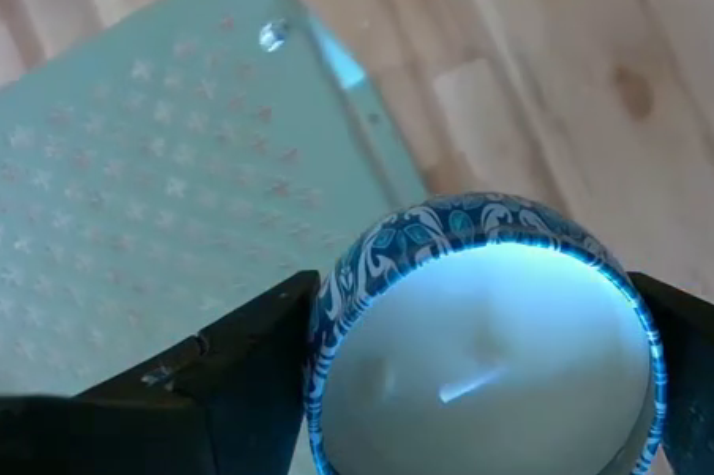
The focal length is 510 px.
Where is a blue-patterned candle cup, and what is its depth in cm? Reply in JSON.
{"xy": [484, 393], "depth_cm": 8.9}
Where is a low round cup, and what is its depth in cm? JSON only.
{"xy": [495, 226], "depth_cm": 7.6}
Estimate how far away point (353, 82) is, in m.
0.32
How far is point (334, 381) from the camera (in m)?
0.08
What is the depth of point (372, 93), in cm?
31.5
